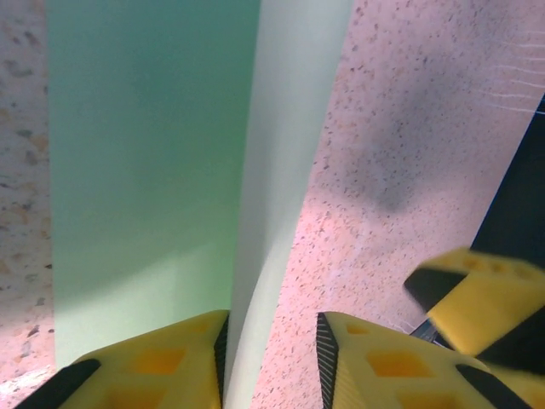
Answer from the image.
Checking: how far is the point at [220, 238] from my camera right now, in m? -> About 0.12 m from the camera.
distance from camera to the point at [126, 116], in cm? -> Estimated at 8 cm.
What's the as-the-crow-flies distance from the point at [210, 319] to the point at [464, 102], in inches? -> Around 10 in, point to point.
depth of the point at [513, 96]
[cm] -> Somewhere near 34 cm.
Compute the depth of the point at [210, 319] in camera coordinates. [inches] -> Close to 3 in.
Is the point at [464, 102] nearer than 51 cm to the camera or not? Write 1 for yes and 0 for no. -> 1
